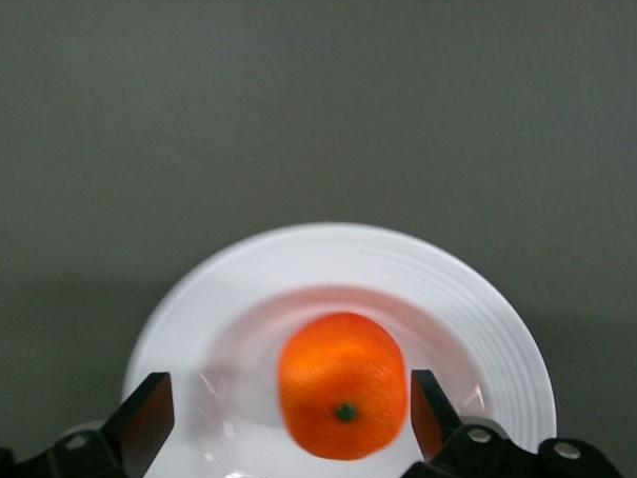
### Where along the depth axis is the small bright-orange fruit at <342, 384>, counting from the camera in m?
0.176 m.

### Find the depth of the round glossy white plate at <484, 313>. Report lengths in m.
0.198 m.

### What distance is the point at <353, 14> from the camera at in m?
0.210 m.

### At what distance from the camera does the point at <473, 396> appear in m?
0.210 m.

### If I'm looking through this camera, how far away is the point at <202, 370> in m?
0.214 m.

